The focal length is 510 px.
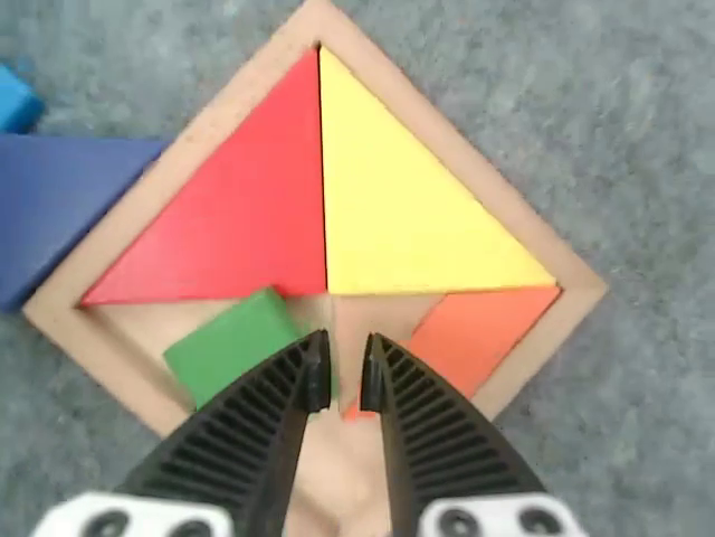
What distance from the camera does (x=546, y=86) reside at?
0.542 ft

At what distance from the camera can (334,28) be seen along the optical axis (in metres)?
0.151

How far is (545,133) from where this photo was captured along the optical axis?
16.6 centimetres

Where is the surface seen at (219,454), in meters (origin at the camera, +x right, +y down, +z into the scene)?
(-0.023, 0.034, 0.088)

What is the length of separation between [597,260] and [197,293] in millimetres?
128

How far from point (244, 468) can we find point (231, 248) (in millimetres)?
78

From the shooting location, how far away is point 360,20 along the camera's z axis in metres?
0.160

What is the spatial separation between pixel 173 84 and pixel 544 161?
120mm

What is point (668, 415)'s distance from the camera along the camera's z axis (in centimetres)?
17.1

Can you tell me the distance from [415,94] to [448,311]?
0.067 meters

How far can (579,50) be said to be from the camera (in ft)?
0.543

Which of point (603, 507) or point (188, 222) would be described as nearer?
point (188, 222)

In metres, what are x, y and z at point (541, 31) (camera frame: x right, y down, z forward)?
(0.061, -0.074, 0.164)

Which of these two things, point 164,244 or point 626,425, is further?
point 626,425

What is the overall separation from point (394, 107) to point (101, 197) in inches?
3.57

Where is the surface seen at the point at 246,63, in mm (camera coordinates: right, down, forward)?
(-33, -61, 158)

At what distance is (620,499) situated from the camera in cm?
17.1

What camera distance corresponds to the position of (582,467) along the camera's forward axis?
16.9 cm

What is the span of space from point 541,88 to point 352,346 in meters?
0.103

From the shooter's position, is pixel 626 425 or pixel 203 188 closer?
pixel 203 188

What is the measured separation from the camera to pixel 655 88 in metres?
0.168
